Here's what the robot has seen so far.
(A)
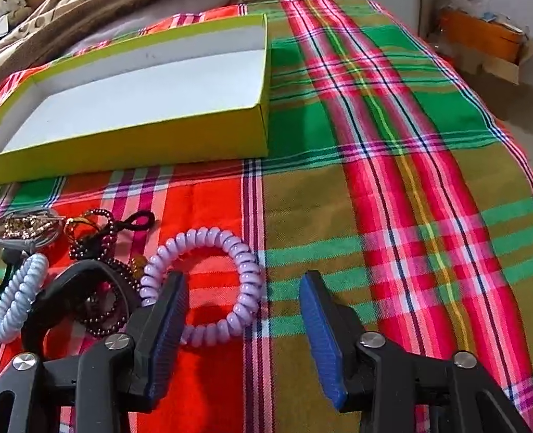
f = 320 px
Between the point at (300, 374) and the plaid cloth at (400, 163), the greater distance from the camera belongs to the plaid cloth at (400, 163).
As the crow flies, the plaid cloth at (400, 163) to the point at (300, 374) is 117 millimeters.
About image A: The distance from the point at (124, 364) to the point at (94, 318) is 74 millimeters.
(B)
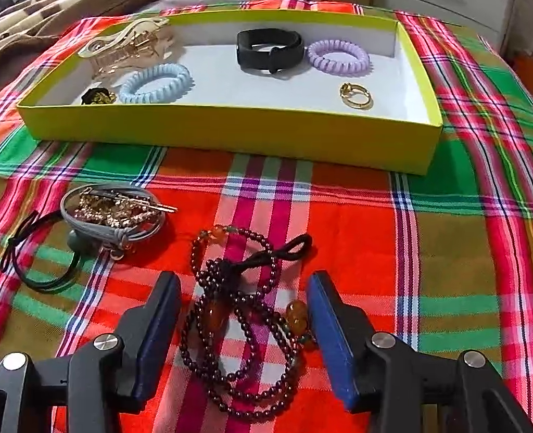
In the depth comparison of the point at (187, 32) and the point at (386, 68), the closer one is the point at (386, 68).
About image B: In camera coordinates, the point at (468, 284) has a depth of 122 millimeters.
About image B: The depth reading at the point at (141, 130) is 170 millimeters.
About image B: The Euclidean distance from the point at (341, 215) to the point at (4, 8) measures 2353 millimeters.
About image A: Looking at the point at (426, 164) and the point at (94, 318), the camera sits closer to the point at (94, 318).
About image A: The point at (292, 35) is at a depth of 271 millimeters.
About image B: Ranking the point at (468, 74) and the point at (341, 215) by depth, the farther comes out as the point at (468, 74).
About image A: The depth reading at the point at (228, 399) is 106 millimeters.
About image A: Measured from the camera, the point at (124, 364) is 70 millimeters away.
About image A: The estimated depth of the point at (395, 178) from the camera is 156 millimeters.
